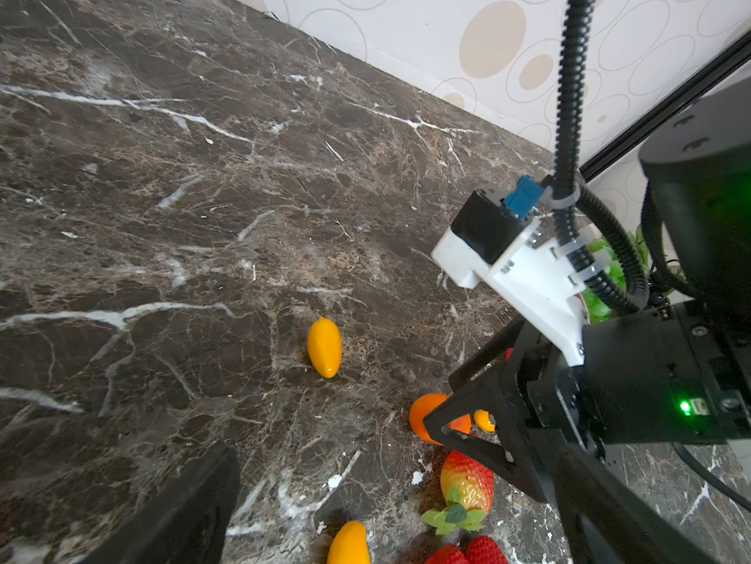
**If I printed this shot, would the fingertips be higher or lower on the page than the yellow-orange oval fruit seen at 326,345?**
lower

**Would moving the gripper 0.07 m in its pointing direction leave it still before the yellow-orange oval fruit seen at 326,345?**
yes

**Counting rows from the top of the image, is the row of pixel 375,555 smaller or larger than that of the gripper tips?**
larger

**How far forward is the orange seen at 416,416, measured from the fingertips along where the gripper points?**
0.110 m

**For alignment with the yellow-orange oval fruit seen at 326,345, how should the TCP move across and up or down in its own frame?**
left: 0.045 m; down: 0.050 m

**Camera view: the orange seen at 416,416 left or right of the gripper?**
right

